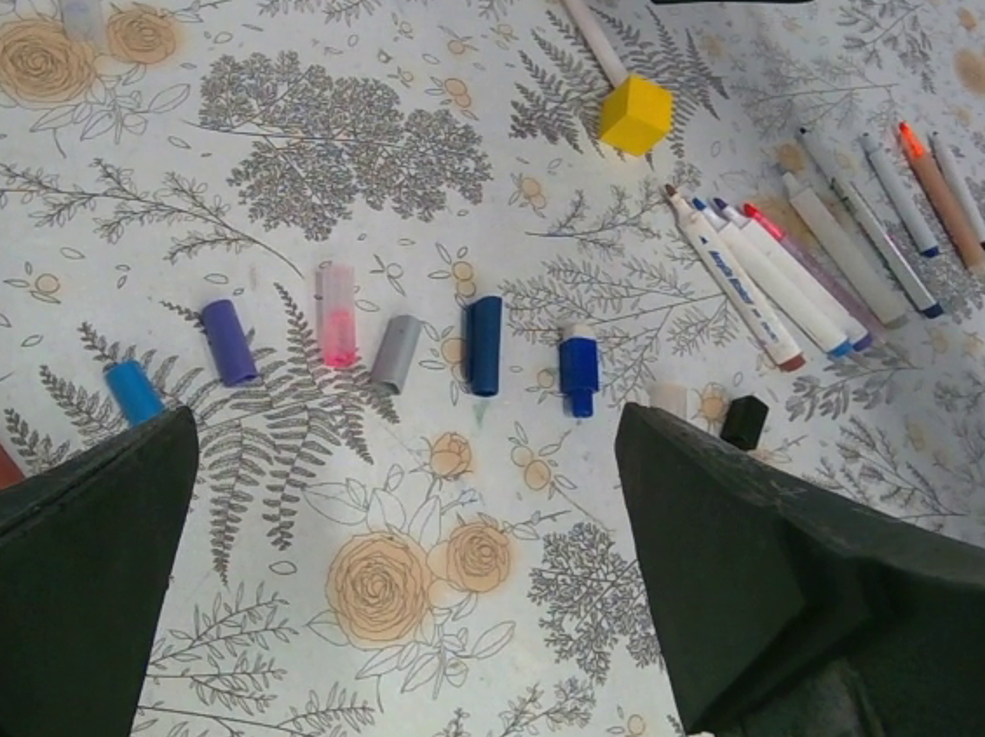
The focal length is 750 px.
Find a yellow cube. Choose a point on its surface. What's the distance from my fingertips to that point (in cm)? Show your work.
Where the fingertips would meet: pixel (405, 425), depth ≈ 14.9 cm
Yellow cube: pixel (642, 103), depth ≈ 36.5 cm
Ahead = object depth - fingertip depth = 36.5 - 14.9 = 21.6 cm
Right of the fingertips ≈ 11.2 cm
Down from the fingertips ≈ -12.9 cm
Distance = √(ahead² + right² + down²) = √(21.6² + 11.2² + (-12.9)²) = 27.5 cm
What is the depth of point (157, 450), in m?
0.127
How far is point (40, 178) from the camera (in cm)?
27.4
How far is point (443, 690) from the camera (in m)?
0.267
